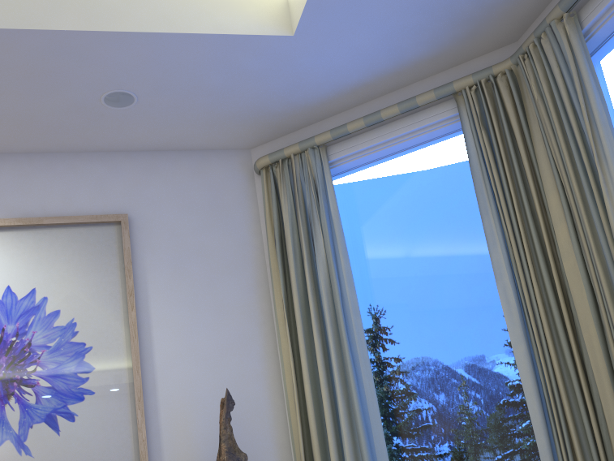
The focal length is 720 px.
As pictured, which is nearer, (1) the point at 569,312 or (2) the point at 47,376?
(1) the point at 569,312

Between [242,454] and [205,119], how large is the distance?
4.46 feet

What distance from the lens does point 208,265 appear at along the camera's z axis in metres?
3.06

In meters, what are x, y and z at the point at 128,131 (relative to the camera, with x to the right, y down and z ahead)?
(-0.74, -0.41, 3.00)

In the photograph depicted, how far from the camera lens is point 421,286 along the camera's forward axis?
2.85 meters

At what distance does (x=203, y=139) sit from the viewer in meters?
3.17

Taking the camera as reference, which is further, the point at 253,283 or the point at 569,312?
the point at 253,283

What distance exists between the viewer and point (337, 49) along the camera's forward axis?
269 cm

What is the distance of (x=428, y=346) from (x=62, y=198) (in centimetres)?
163

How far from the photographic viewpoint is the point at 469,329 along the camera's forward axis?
2.71 m

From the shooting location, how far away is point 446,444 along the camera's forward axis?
8.68ft

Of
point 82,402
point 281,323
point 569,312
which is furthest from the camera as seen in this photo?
point 281,323

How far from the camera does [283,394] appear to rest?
2937 mm

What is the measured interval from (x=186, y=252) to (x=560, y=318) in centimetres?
152

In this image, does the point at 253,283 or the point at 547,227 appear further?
the point at 253,283

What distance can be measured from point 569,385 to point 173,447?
1.49 metres

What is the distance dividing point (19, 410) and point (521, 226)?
198 cm

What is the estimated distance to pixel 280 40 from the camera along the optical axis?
2.59 m

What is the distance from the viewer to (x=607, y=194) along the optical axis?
7.45 feet

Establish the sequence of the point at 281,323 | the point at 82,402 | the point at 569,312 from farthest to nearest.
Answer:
1. the point at 281,323
2. the point at 82,402
3. the point at 569,312

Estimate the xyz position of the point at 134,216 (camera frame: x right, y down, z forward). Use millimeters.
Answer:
(-737, -60, 3060)

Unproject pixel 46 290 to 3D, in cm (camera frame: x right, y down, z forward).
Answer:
(-104, 24, 284)

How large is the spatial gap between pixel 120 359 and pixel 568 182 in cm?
179
